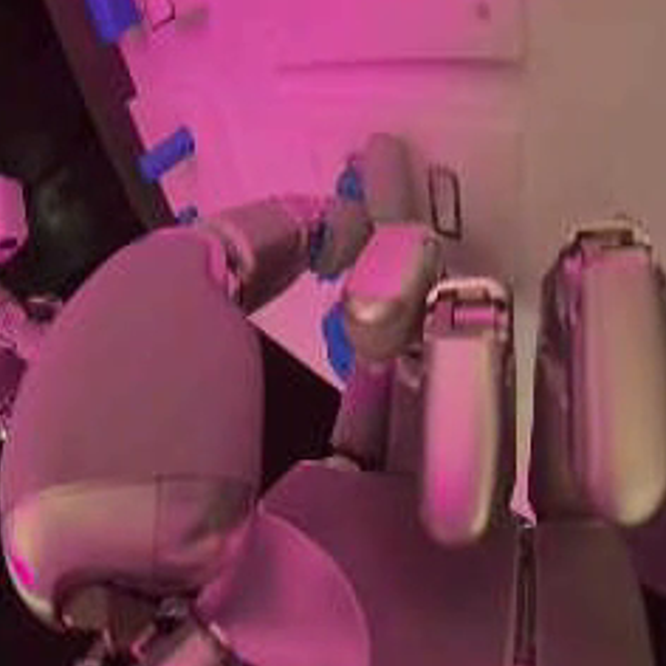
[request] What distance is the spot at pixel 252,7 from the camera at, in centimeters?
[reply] ~13.3 cm
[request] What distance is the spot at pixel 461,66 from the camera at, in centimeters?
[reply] ~9.5 cm
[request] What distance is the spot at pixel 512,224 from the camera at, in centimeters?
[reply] ~11.5 cm
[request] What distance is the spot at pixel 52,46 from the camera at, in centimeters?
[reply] ~41.2 cm
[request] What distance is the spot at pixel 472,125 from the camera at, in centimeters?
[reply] ~10.4 cm
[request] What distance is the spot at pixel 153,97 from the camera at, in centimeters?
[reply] ~24.8 cm
